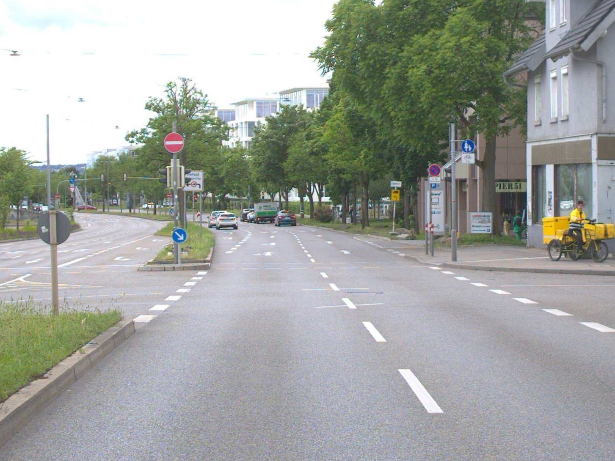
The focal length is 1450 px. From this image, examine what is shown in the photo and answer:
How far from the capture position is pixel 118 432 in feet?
33.1

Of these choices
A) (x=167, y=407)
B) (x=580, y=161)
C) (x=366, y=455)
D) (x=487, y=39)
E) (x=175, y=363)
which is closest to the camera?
(x=366, y=455)

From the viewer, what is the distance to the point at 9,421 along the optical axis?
969cm

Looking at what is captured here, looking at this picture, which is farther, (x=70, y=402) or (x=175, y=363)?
(x=175, y=363)

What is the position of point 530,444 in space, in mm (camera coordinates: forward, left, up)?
(9767, -1502, -1431)

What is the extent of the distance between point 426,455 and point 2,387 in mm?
3305

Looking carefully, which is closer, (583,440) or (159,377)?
(583,440)

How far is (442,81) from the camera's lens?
56329 mm

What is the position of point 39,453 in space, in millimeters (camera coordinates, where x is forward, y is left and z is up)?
(9281, 1714, -1416)

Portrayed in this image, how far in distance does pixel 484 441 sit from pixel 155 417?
2.52 metres

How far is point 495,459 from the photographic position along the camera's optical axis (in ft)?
30.0

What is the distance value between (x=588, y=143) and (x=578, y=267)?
9.23 m

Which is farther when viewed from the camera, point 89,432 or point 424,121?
point 424,121

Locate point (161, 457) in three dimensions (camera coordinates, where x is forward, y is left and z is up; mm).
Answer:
(9186, 925, -1430)

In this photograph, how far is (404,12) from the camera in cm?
5892

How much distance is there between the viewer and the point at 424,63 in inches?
2263

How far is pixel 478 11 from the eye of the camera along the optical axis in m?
57.8

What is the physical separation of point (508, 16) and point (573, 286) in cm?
2844

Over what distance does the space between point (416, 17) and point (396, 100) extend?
355cm

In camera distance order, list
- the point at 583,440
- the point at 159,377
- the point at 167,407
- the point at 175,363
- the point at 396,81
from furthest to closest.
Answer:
the point at 396,81
the point at 175,363
the point at 159,377
the point at 167,407
the point at 583,440

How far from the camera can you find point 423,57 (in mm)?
57737

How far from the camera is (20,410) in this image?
10153 mm

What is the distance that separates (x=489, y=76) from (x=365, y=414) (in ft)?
151
